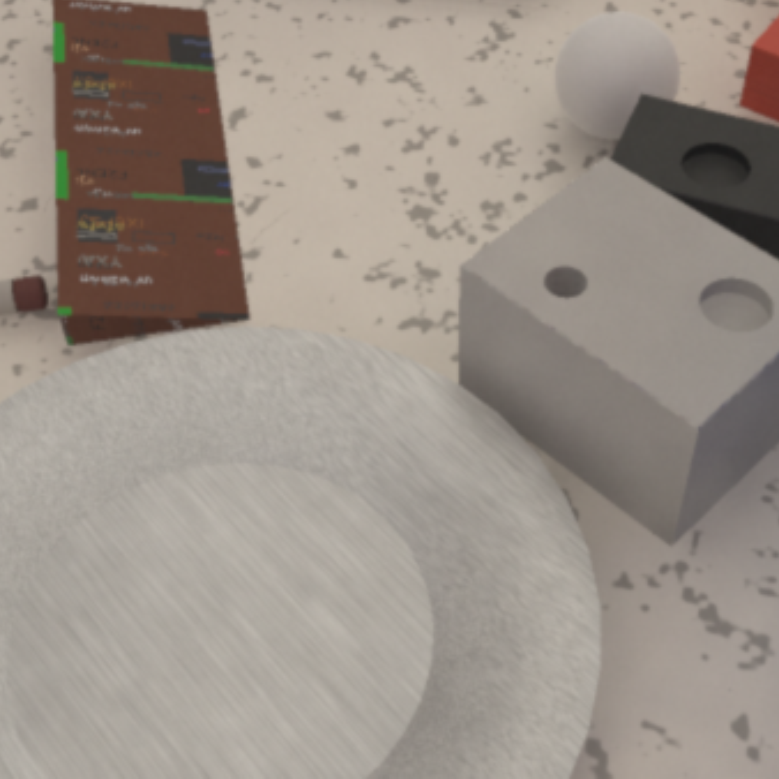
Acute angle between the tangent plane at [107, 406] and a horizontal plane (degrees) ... 11
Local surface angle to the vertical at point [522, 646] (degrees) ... 78
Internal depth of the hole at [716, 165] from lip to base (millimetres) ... 4
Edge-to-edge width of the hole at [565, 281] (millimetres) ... 11
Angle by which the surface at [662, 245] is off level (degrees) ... 0
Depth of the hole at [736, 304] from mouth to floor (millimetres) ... 5
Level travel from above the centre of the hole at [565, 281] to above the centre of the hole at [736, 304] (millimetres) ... 42
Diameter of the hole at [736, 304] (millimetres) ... 18
